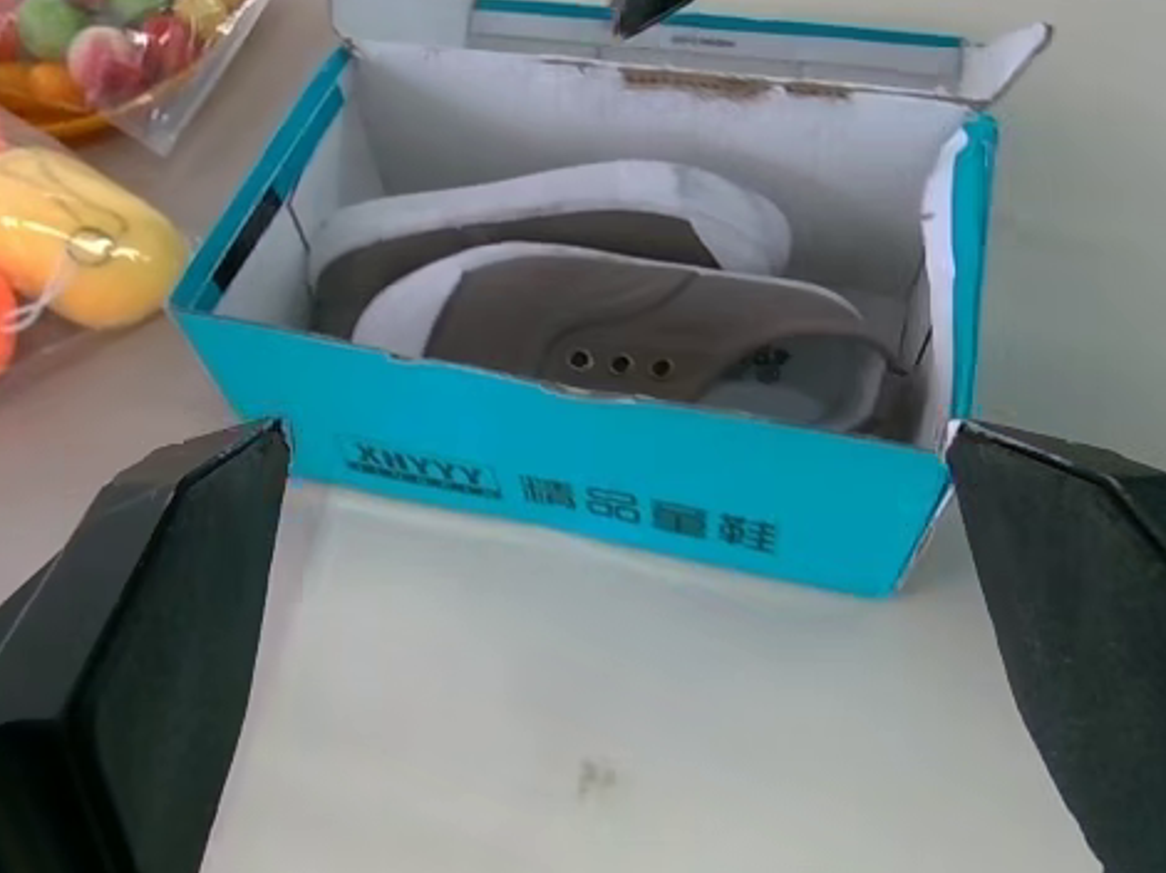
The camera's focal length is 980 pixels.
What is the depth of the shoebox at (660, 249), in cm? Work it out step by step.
Physical size ≈ 21.2 cm
Edges: (257, 166), (976, 315)
Apparent size = √((976 − 257)² + (315 − 166)²) = 734 px
Distance from the camera = focal length × physical size / apparent size = 980 × 21.2 / 734 = 28.3 cm
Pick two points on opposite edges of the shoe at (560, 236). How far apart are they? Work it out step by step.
Physical size ≈ 14.9 cm
Edges: (311, 273), (775, 206)
Apparent size = √((775 − 311)² + (273 − 206)²) = 469 px
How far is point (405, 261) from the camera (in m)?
0.31
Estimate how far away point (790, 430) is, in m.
0.22
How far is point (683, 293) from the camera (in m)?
0.28
